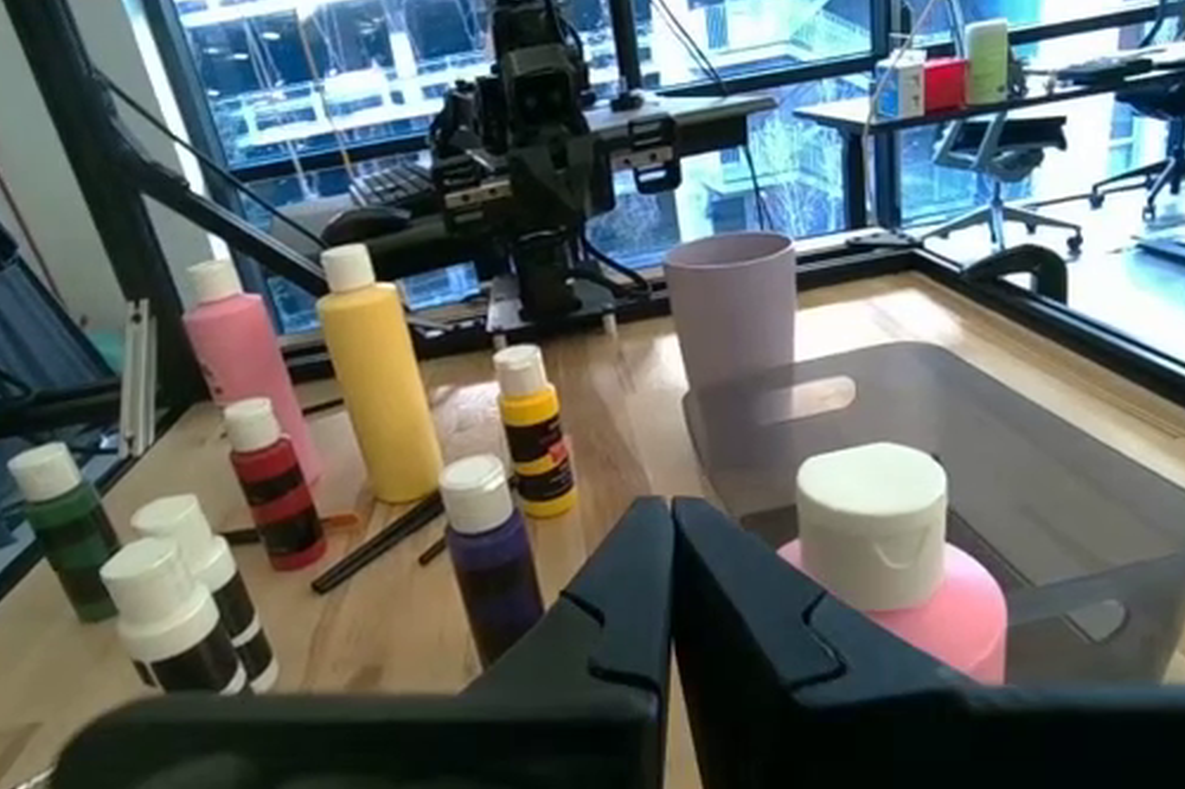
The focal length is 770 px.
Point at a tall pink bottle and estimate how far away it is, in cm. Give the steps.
Position in the image: (228, 328)
Edge pixels: (211, 389), (284, 362)
Size in pixels = sqrt((284 - 211)^2 + (389 - 362)^2) = 78 px
Physical size ≈ 4.8 cm
Depth = focal length * physical size / size in pixels = 770 * 4.8 / 78 = 47.4 cm
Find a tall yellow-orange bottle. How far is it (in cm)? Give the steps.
Position in the image: (361, 311)
Edge pixels: (343, 248), (412, 502)
Size in pixels = sqrt((412 - 343)^2 + (502 - 248)^2) = 263 px
Physical size ≈ 16.6 cm
Depth = focal length * physical size / size in pixels = 770 * 16.6 / 263 = 48.6 cm
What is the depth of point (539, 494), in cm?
44.8
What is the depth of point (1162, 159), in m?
3.543
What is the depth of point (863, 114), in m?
2.361
